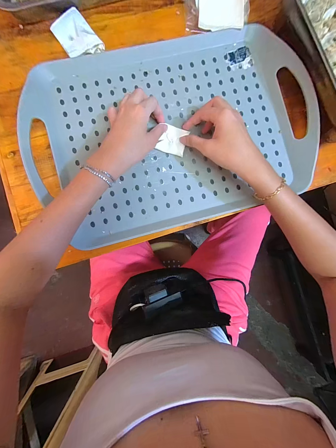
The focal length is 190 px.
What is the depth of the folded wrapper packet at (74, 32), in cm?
30.7
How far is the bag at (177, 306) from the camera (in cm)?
38.6
